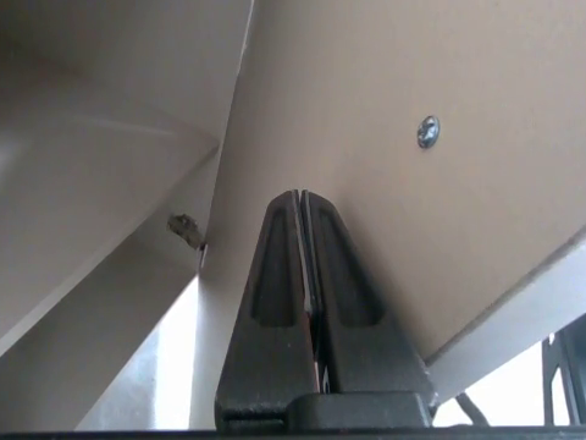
**Question:** Could you estimate how far the spot at x=238, y=17 is from the camera? Reply in plain English.
**Answer:** As far as I can tell, the spot at x=238, y=17 is 0.411 meters from the camera.

**Question:** quick q: the spot at x=45, y=80 farther from cam than the spot at x=104, y=166? Yes or no?
**Answer:** yes

**Question:** Depth to the spot at x=193, y=276, please. Reply in plain English.
**Answer:** The spot at x=193, y=276 has a depth from the camera of 0.655 meters.

**Question:** what depth is the spot at x=106, y=336 at
Reply in plain English.
**Answer:** The photo places the spot at x=106, y=336 at a depth of 0.556 meters.

**Question:** Next, the distance between the spot at x=193, y=276 and the spot at x=238, y=17. Reply in plain English.
**Answer:** The Euclidean distance from the spot at x=193, y=276 to the spot at x=238, y=17 measures 0.406 meters.

**Question:** How far is it from the spot at x=45, y=80 over to the spot at x=64, y=243? Reply in plain English.
**Answer:** The estimated distance from the spot at x=64, y=243 to the spot at x=45, y=80 is 0.279 meters.

**Question:** Please compute the straight-line distance between the spot at x=60, y=397 and the spot at x=106, y=336. Reply in plain English.
**Answer:** Going straight from the spot at x=60, y=397 to the spot at x=106, y=336 covers 0.096 meters.

